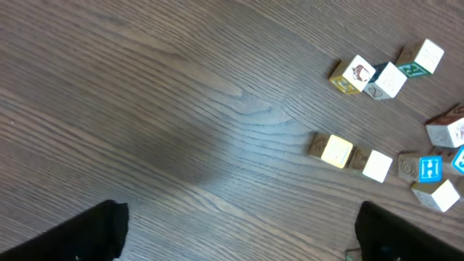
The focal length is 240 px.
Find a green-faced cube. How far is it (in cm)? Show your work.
Position in the image: (421, 55)
Edges: (403, 50), (435, 67)
Apparent span = √((435 − 403)² + (67 − 50)²) = 36 px
True span ≈ 4.1 cm
Distance from the camera = focal length × true span / apparent span = 240 × 4.1 / 36 = 27.3 cm
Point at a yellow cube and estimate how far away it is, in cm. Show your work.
Position in the image: (330, 148)
Edges: (325, 161), (337, 136)
Apparent span = √((337 − 325)² + (161 − 136)²) = 28 px
True span ≈ 3.1 cm
Distance from the camera = focal length × true span / apparent span = 240 × 3.1 / 28 = 26.6 cm
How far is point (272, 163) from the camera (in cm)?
28.2
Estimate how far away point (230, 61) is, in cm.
26.9
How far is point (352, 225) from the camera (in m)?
0.303
